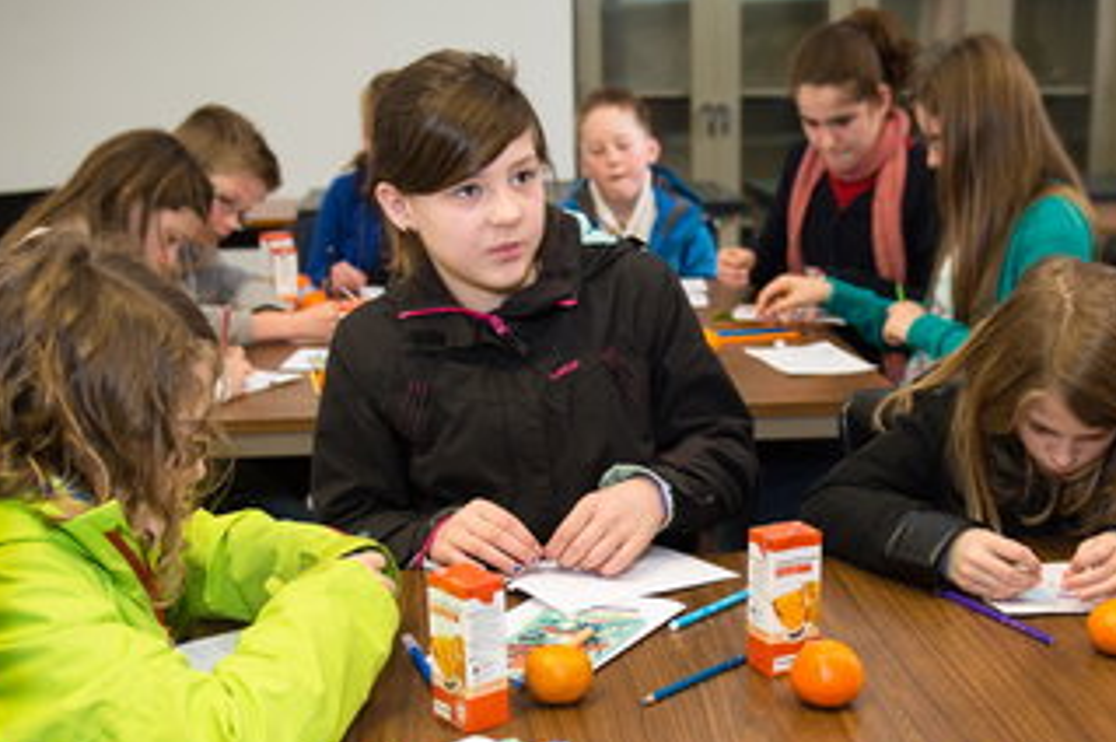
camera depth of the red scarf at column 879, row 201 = 3.51m.
